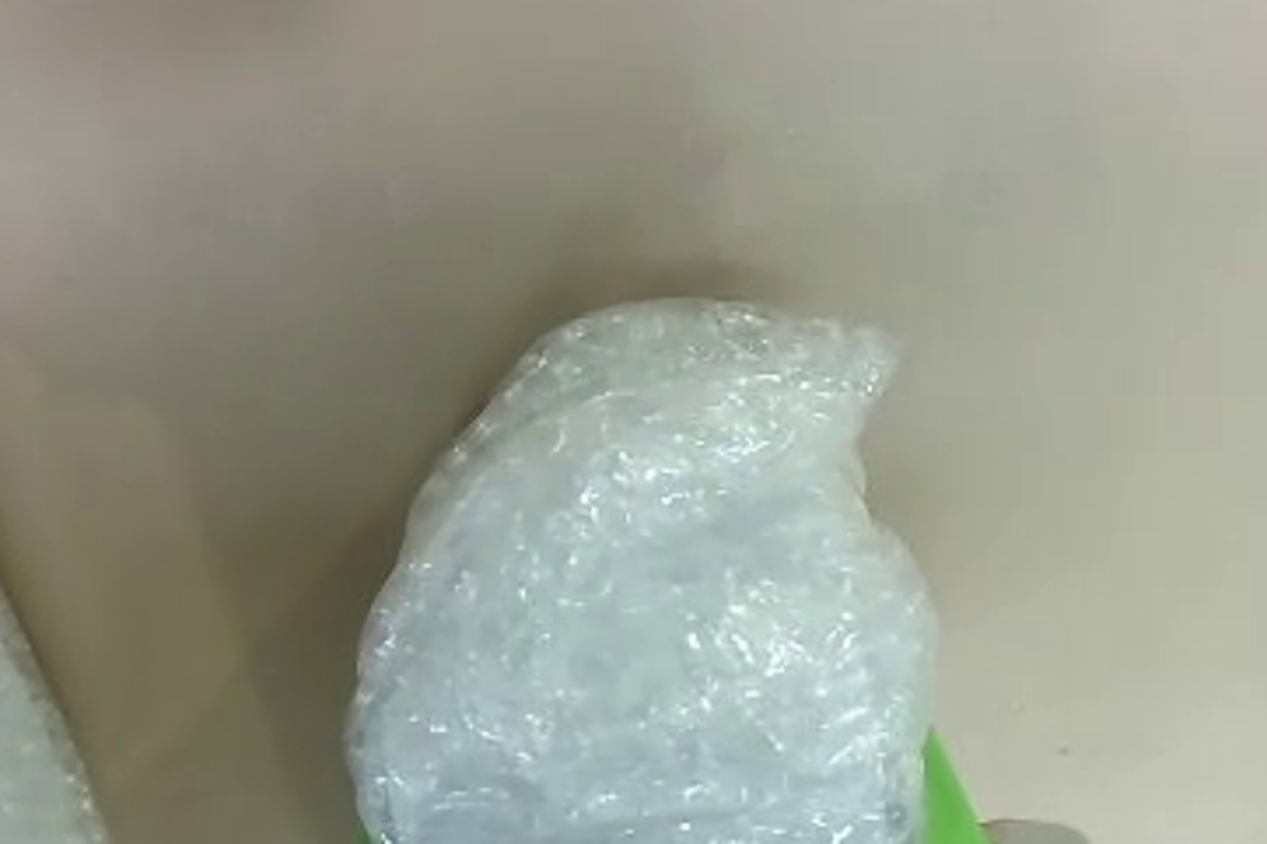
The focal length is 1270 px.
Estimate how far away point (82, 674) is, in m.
0.190
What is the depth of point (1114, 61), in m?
0.170
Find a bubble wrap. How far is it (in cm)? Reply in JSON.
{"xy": [642, 712], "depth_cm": 10.6}
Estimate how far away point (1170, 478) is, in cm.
19.0
